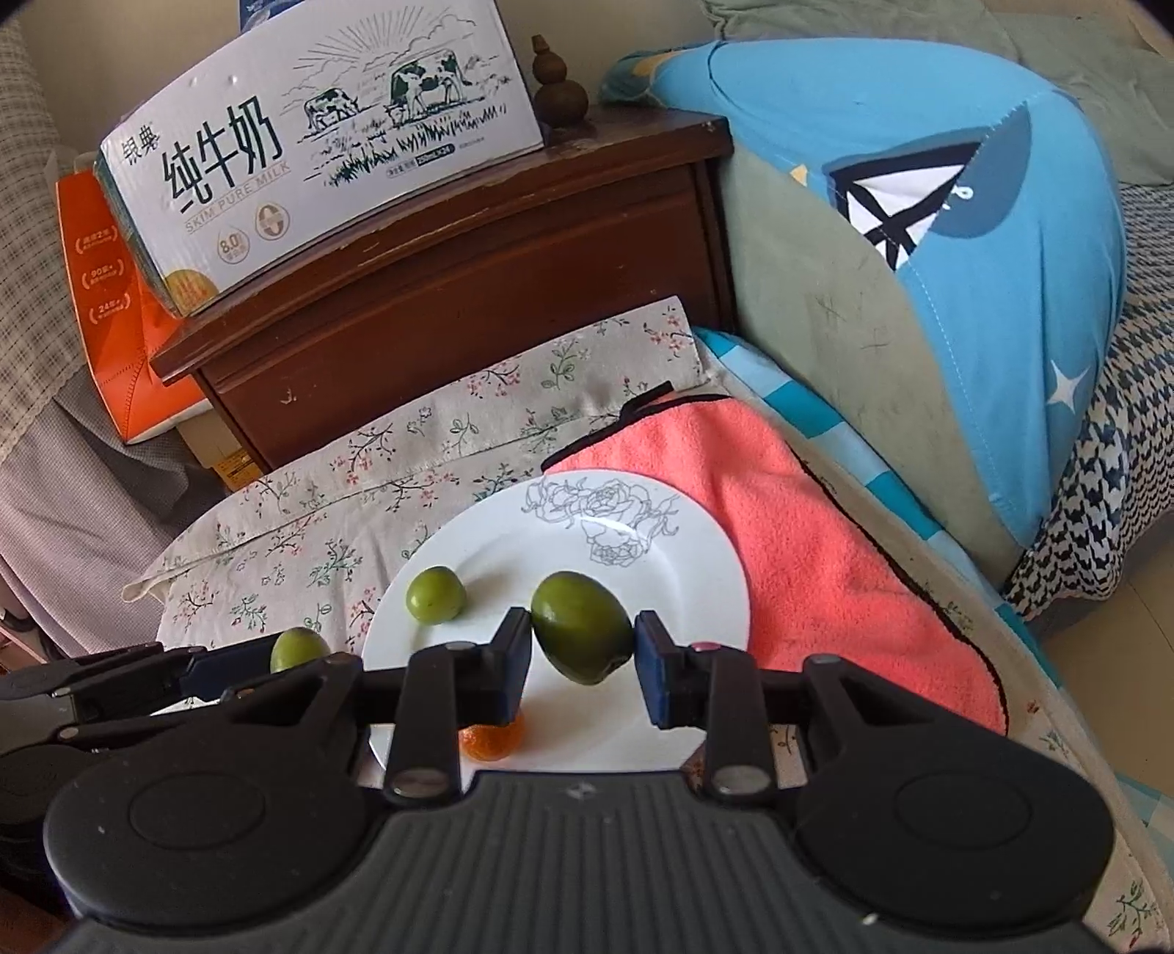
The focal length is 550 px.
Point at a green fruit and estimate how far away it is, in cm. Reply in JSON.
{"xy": [580, 624], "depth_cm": 13.0}
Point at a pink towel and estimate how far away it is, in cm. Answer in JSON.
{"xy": [821, 588], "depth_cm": 22.4}
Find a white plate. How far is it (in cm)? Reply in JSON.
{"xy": [617, 528], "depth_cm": 29.3}
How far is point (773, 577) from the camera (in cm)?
23.4
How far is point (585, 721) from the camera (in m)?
0.225
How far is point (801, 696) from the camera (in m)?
0.084
